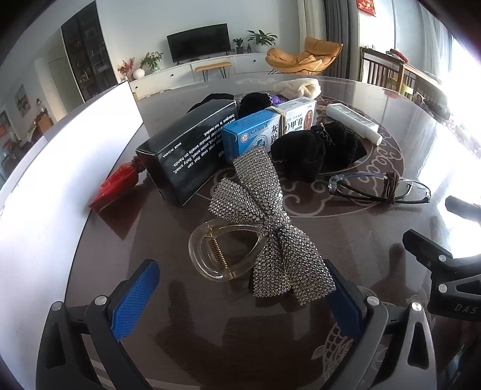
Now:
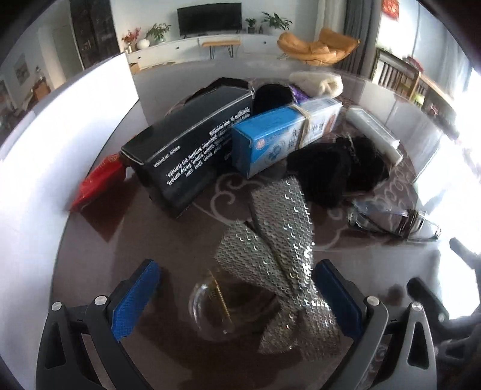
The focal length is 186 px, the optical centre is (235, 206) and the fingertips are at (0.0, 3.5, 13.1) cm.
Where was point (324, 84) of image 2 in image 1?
[302, 88]
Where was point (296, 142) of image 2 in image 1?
[278, 136]
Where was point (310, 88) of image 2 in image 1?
[291, 94]
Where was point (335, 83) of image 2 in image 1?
[312, 85]
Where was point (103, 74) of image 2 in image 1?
[109, 100]
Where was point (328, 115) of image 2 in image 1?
[303, 110]
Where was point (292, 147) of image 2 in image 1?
[275, 141]
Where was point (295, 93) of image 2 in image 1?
[278, 99]
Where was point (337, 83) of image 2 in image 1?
[314, 85]
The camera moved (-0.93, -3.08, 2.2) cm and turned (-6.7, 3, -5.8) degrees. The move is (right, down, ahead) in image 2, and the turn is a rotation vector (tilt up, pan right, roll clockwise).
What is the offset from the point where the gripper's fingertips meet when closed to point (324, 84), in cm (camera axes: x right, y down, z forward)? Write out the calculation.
Same point in image 1: (302, 88)
Lens distortion: too large to triangulate
Depth ≈ 18.7 cm
Right of the camera ≈ 11.9 cm
Down from the camera ≈ -16.4 cm
Offset = (right, down, depth) − fingertips = (11.9, -16.4, 18.7) − (0.0, 3.5, 13.1) = (11.9, -19.9, 5.6) cm
Between the fingers? no
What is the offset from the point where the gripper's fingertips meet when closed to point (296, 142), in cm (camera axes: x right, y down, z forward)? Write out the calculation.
Same point in image 1: (278, 136)
Lens distortion: small
Without the rotation = (278, 136) rotated by (6.7, -3, 5.8) degrees = (278, 115)
Parallax in y = 115 − 142 = -27 px
Pixels from centre = 115 − 206 = -91 px
Depth = (focal length × move down − pixels from centre × move ahead) / parallax = (186 × (-3.08) − (-91) × 2.2) / (-27) = (-572.88 − (-200.2)) / (-27) = -372.68 / (-27) = 13.8 cm
Right of the camera ≈ 4.9 cm
Down from the camera ≈ -5.2 cm
Offset = (right, down, depth) − fingertips = (4.9, -5.2, 13.8) − (0.0, 3.5, 13.1) = (4.9, -8.7, 0.7) cm
Between the fingers? no
